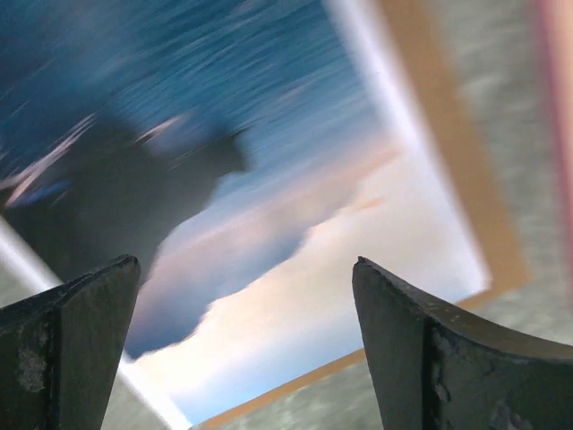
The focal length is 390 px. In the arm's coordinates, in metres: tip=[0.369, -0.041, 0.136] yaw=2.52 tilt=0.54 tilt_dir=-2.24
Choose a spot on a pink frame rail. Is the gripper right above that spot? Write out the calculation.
Pink frame rail: at (570, 179)
Spot straight below the gripper: (246, 182)
Offset right in the image ≈ 0.231 m
Offset up in the image ≈ 0.003 m
Image right, in the arm's axes = (cos(yaw), sin(yaw)) = (cos(2.52), sin(2.52)) = (-0.813, 0.582)
Image up, in the arm's axes = (-sin(yaw), cos(yaw)) = (-0.582, -0.813)
Move = offset right × image right + offset up × image up = 0.231 × (-0.813, 0.582) + 0.003 × (-0.582, -0.813) = (-0.190, 0.132) m
New position = tip + move = (0.369, -0.041) + (-0.190, 0.132) = (0.179, 0.091) m
Length of the move = √((-0.190)² + 0.132²) = 0.231 m
Lined up (within 0.02 m)? 0.231 ≥ 0.02, so no
